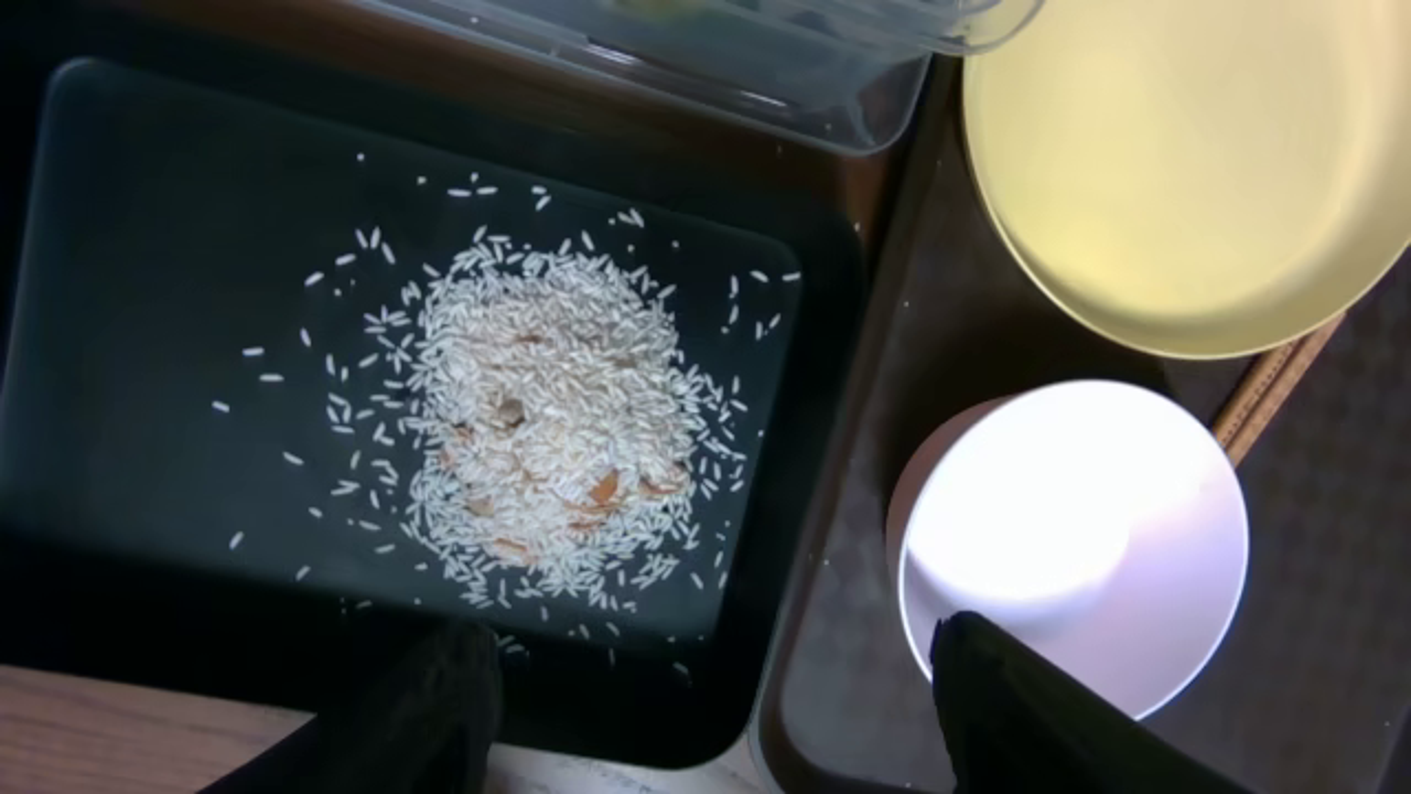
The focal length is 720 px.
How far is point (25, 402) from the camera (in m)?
0.231
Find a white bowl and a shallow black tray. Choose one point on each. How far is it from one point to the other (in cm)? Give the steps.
White bowl: pixel (1070, 528), depth ≈ 27.4 cm
Shallow black tray: pixel (124, 609), depth ≈ 23.8 cm
Difference across the image ≈ 33.6 cm
Depth difference = 27.4 − 23.8 = 3.6 cm
Distance = √(difference across the image² + depth difference²) = √(33.6² + 3.6²) = 33.8 cm
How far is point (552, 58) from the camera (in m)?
0.231
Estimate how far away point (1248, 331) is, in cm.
26.2
